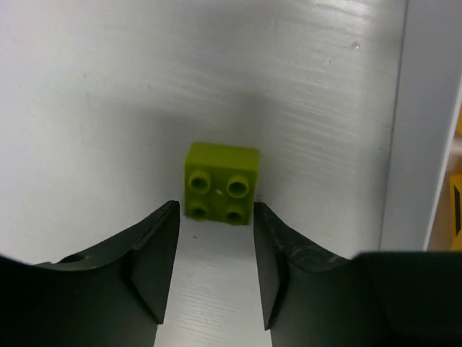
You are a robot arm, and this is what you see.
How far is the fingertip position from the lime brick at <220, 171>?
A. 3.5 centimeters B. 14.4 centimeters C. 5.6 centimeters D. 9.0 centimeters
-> A.
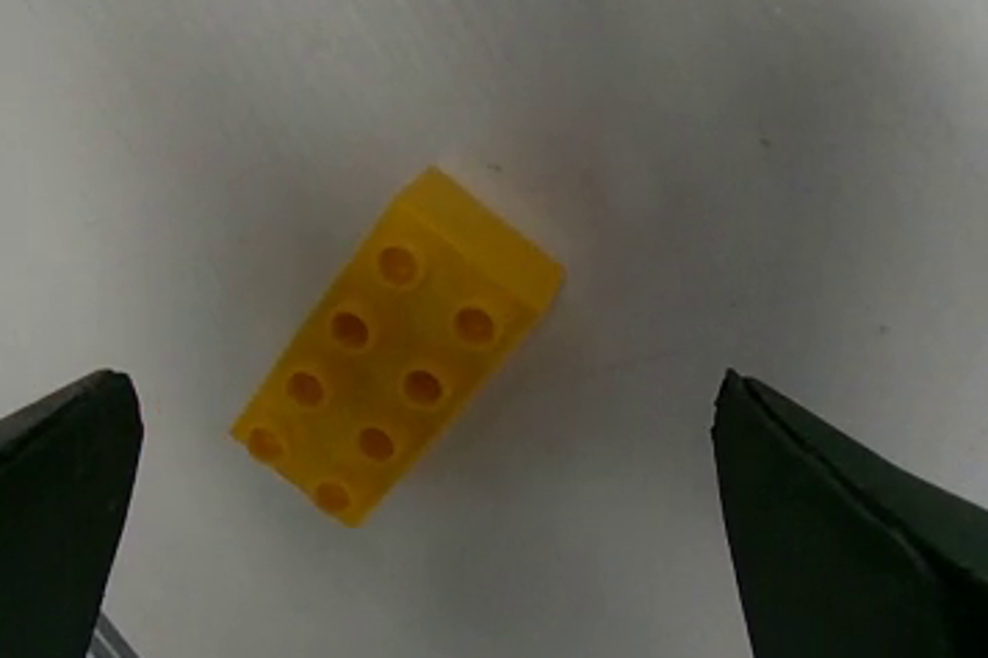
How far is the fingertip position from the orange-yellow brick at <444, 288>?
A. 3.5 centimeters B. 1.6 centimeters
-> A.
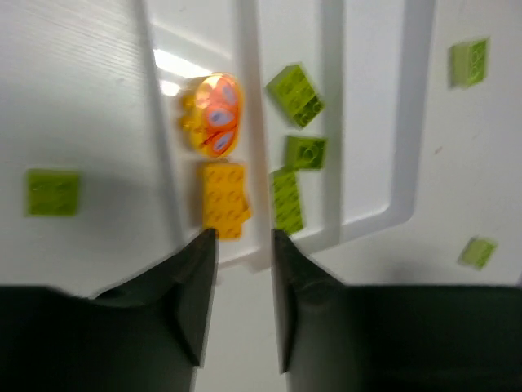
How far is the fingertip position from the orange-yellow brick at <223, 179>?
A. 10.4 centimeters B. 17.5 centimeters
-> A.
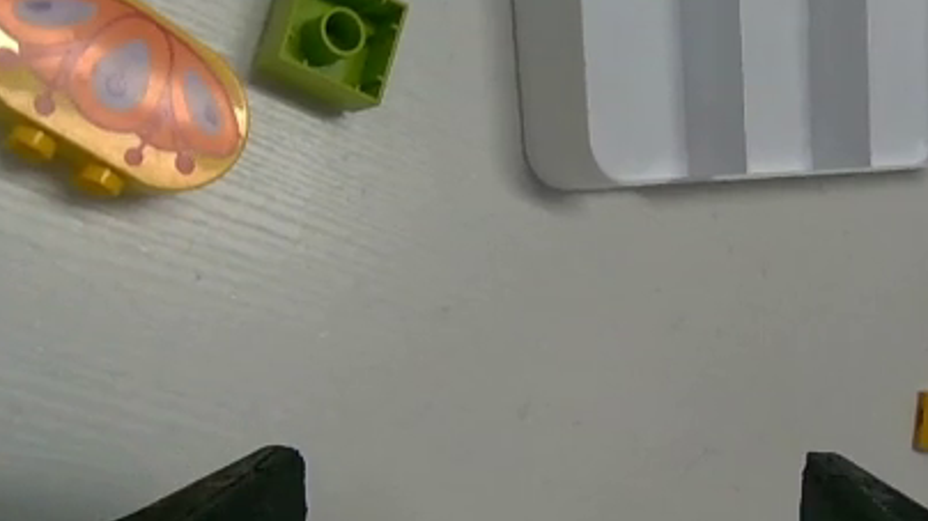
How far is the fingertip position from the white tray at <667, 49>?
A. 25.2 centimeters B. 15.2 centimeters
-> A.
